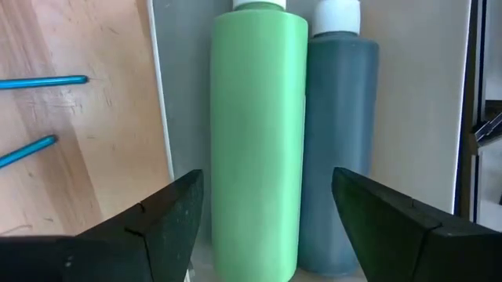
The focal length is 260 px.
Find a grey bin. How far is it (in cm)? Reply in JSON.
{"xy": [420, 93], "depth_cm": 13.5}
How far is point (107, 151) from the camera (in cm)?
13.7
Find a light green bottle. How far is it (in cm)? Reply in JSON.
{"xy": [257, 134], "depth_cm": 11.3}
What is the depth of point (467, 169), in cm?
25.9
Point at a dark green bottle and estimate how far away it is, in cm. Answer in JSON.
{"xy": [338, 141], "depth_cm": 13.2}
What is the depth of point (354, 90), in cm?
12.8
